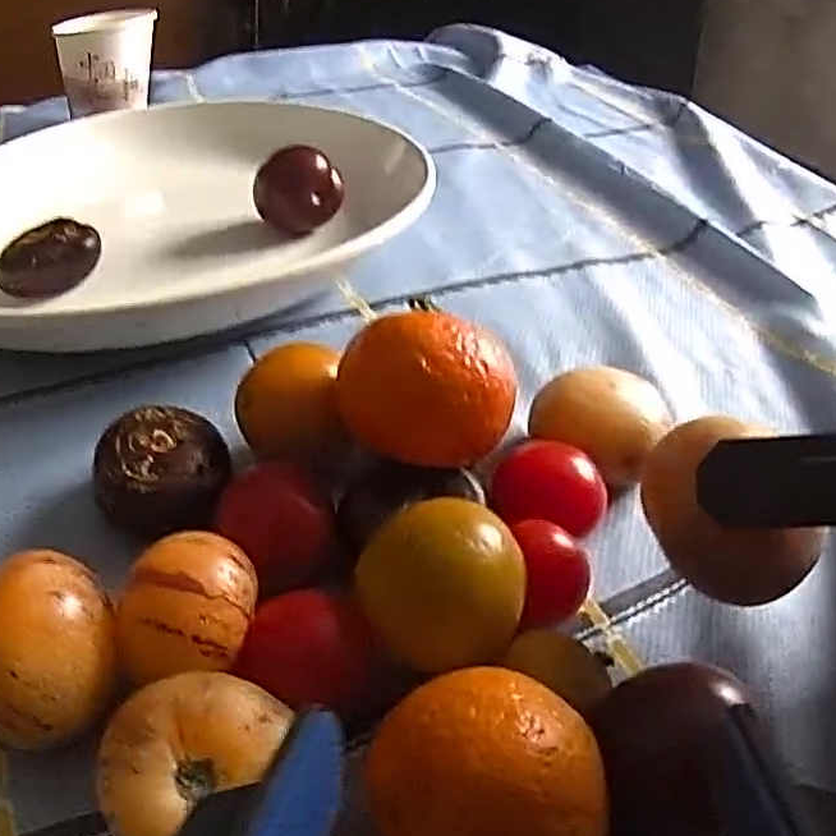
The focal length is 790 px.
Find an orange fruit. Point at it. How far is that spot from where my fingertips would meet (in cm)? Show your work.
Where the fingertips would meet: pixel (522, 733), depth ≈ 13.1 cm
Orange fruit: pixel (481, 772), depth ≈ 12.6 cm
Ahead = object depth - fingertip depth = 12.6 - 13.1 = -0.5 cm
Right of the fingertips ≈ -0.7 cm
Down from the fingertips ≈ 0.6 cm
Total distance = √(ahead² + right² + down²) = √((-0.5)² + (-0.7)² + 0.6²) = 1.0 cm
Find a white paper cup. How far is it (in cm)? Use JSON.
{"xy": [104, 51], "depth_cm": 38.3}
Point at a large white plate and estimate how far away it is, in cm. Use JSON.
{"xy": [189, 260], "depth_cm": 30.5}
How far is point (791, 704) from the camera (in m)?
0.192
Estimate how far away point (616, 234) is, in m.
0.390
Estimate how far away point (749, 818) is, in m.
0.095
